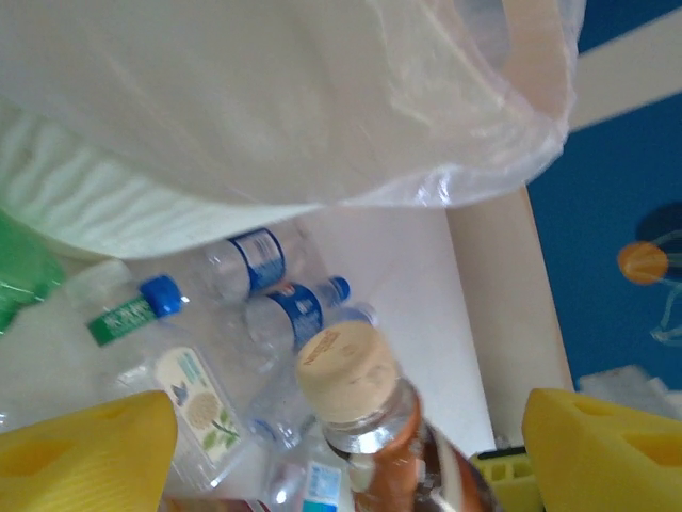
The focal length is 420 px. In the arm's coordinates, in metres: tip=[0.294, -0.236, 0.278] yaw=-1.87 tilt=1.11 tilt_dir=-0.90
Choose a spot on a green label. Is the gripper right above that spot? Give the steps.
Green label: at (131, 315)
Spot straight below the gripper: (30, 420)
Gap right in the picture: about 0.032 m
Gap up in the picture: about 0.063 m
Picture right, in the arm's axes = (cos(yaw), sin(yaw)) = (cos(-1.87), sin(-1.87)) = (-0.295, -0.956)
Picture up, in the arm's axes = (-sin(yaw), cos(yaw)) = (0.956, -0.295)
Move = gap right * picture right + gap up * picture up = 0.032 * (-0.295, -0.956) + 0.063 * (0.956, -0.295) = (0.051, -0.049) m
Target = tip + move = (0.294, -0.236) + (0.051, -0.049) = (0.345, -0.285) m
Distance to move = sqrt(0.051^2 + (-0.049)^2) = 0.071 m
Lined up (within 0.02 m)? 0.071 >= 0.02, so no
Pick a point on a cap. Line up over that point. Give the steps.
Cap: at (346, 367)
Spot straight below the gripper: (30, 420)
Gap right in the picture: about 0.025 m
Gap up in the picture: about 0.013 m
Picture right, in the arm's axes = (cos(yaw), sin(yaw)) = (cos(-1.87), sin(-1.87)) = (-0.295, -0.956)
Picture up, in the arm's axes = (-sin(yaw), cos(yaw)) = (0.956, -0.295)
Move = gap right * picture right + gap up * picture up = 0.025 * (-0.295, -0.956) + 0.013 * (0.956, -0.295) = (0.005, -0.028) m
Target = tip + move = (0.294, -0.236) + (0.005, -0.028) = (0.299, -0.264) m
Distance to move = sqrt(0.005^2 + (-0.028)^2) = 0.028 m
Already lined up (within 0.02 m)? 0.028 >= 0.02, so no
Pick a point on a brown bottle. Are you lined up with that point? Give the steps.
Brown bottle: at (406, 468)
Spot straight below the gripper: (30, 420)
Gap right in the picture: about 0.056 m
Gap up in the picture: about -0.017 m
Picture right, in the arm's axes = (cos(yaw), sin(yaw)) = (cos(-1.87), sin(-1.87)) = (-0.295, -0.956)
Picture up, in the arm's axes = (-sin(yaw), cos(yaw)) = (0.956, -0.295)
Move = gap right * picture right + gap up * picture up = 0.056 * (-0.295, -0.956) + (-0.017) * (0.956, -0.295) = (-0.033, -0.049) m
Target = tip + move = (0.294, -0.236) + (-0.033, -0.049) = (0.261, -0.285) m
Distance to move = sqrt((-0.033)^2 + (-0.049)^2) = 0.059 m
Lined up (within 0.02 m)? 0.059 >= 0.02, so no
